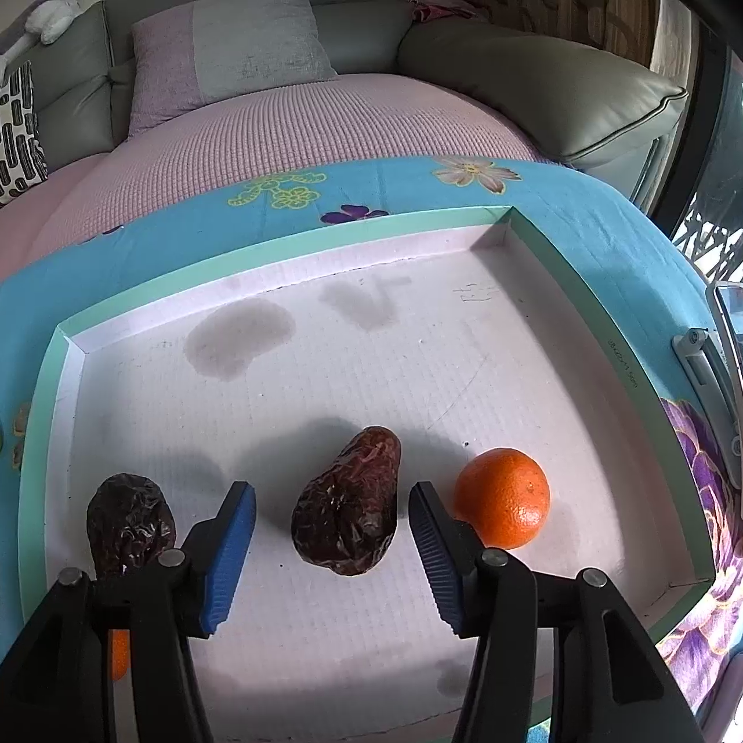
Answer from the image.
To get rid of the small orange near (x=503, y=490) with a single half-width crop, which side should I cut away, left or right? right
Dragging the small orange near (x=503, y=490) to the left in the image: away from the centre or toward the centre? toward the centre
